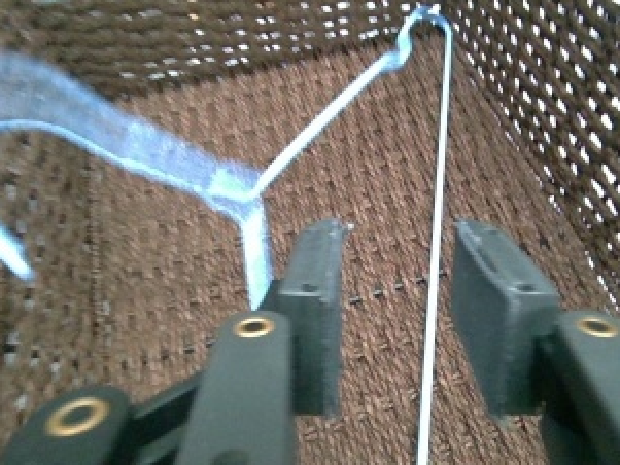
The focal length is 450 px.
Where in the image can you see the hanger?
(437, 239)

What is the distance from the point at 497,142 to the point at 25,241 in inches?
9.94

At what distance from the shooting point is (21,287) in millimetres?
190

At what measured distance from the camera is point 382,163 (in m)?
0.267

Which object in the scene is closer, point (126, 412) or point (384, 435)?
point (126, 412)

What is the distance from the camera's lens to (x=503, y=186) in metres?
0.253

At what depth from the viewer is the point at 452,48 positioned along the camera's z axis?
12.11 inches

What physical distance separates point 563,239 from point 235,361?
0.227 meters

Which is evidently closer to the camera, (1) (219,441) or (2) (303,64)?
(1) (219,441)

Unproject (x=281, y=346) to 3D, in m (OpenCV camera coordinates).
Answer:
(-0.004, 0.016, 0.065)

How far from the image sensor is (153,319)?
9.26 inches

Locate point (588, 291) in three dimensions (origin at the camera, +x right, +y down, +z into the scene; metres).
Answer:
(0.144, 0.030, 0.219)

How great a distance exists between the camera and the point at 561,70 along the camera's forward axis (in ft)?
0.687

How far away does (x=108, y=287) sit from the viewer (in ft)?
0.806

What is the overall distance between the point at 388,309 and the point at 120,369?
0.442 feet

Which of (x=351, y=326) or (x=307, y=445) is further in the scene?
(x=351, y=326)

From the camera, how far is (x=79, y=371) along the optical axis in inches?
8.35

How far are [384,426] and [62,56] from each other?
0.896 feet
